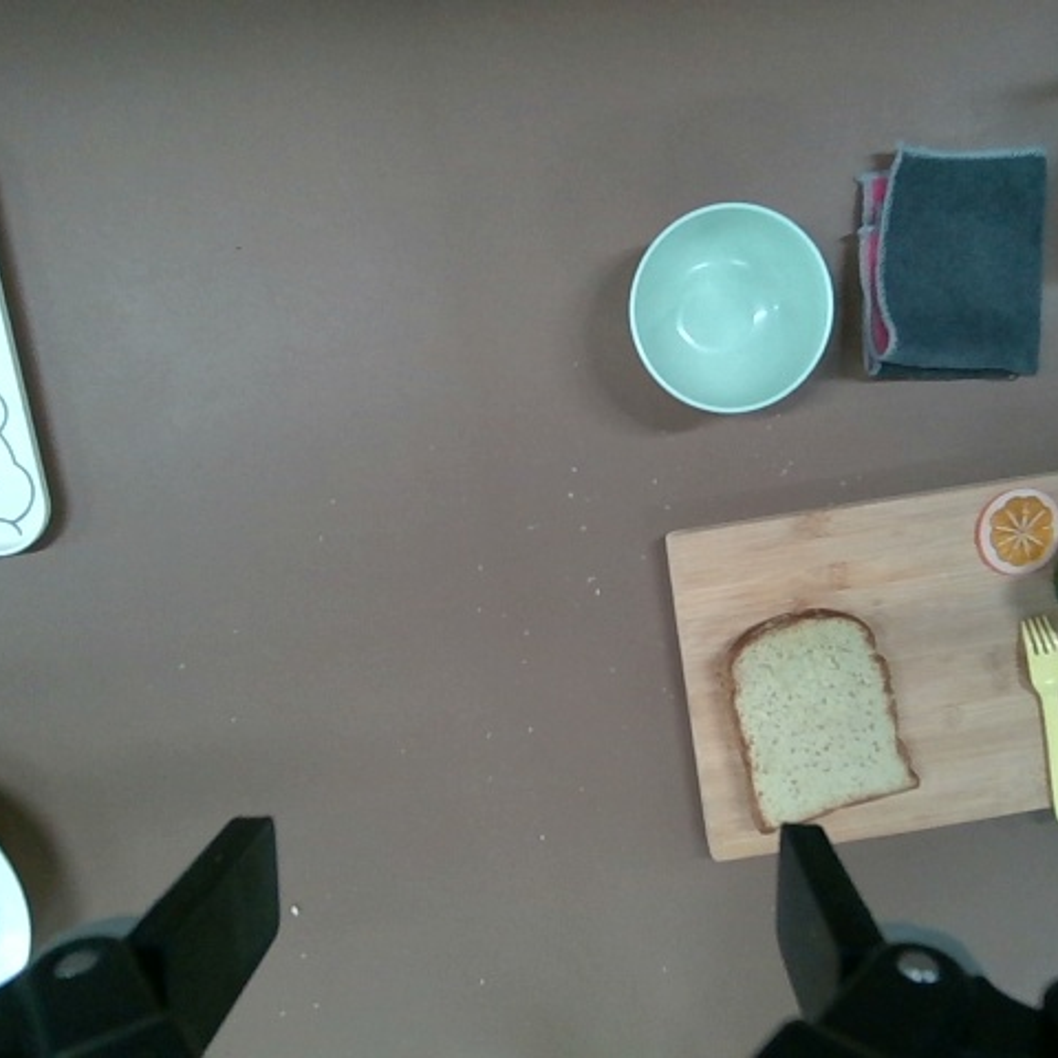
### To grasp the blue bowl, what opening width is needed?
Edge to edge, the blue bowl spans 118mm.

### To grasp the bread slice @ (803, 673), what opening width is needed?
Edge to edge, the bread slice @ (803, 673) spans 104mm.

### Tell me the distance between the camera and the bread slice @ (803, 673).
The image puts the bread slice @ (803, 673) at a depth of 559mm.

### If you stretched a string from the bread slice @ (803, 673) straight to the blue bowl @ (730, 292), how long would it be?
The actual distance between the bread slice @ (803, 673) and the blue bowl @ (730, 292) is close to 249mm.

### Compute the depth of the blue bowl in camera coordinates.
The blue bowl appears at a camera distance of 531mm.

